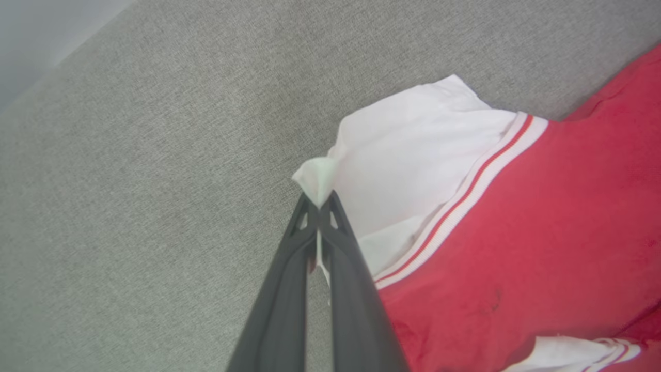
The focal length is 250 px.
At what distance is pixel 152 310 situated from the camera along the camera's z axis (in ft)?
0.564

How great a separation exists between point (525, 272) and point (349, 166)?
0.142 m

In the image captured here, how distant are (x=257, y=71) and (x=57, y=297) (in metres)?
0.224

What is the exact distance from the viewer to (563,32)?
161mm

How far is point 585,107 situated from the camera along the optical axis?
16.2 cm

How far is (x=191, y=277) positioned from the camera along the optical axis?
170mm

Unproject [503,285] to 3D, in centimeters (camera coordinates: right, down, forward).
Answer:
(11.8, 7.4, 16.9)

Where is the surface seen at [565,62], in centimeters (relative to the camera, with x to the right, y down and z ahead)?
(15.7, -7.7, 16.1)

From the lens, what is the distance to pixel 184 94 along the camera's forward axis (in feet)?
0.555

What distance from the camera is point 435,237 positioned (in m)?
0.164

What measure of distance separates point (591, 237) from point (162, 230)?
297 mm

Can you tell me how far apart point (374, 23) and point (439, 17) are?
0.043 metres

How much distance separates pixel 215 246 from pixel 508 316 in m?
0.208

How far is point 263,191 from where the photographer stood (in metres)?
0.167

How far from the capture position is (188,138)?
0.169 m

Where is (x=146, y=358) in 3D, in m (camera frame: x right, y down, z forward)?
(-0.133, 0.131, 0.174)

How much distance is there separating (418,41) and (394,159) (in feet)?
0.259

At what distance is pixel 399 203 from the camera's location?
0.164m
